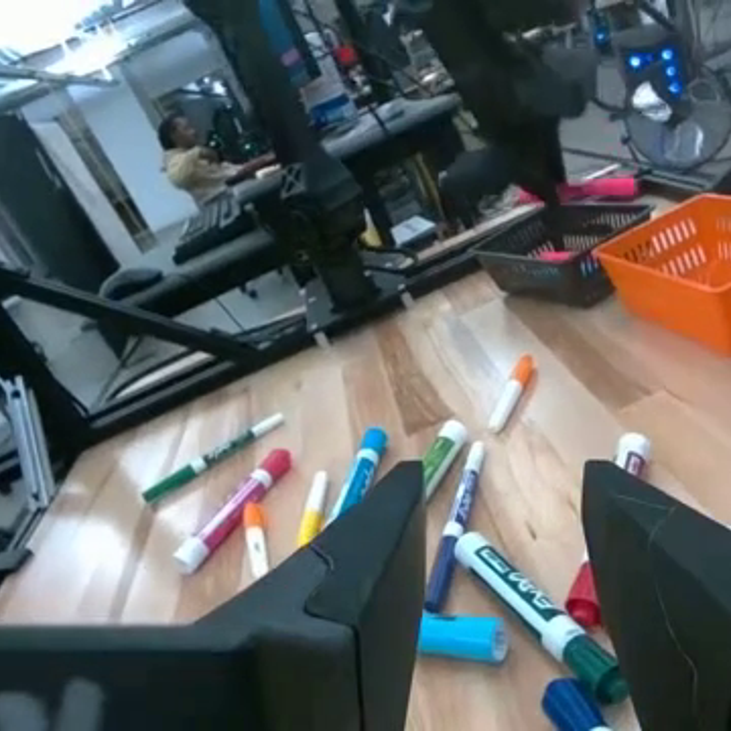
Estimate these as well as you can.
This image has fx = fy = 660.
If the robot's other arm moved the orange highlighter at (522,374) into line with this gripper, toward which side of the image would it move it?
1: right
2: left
2
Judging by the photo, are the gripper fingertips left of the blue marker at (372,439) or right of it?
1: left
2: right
2
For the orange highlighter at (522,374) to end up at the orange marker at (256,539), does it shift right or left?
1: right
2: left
2
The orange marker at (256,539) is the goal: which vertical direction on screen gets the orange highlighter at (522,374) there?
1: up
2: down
2
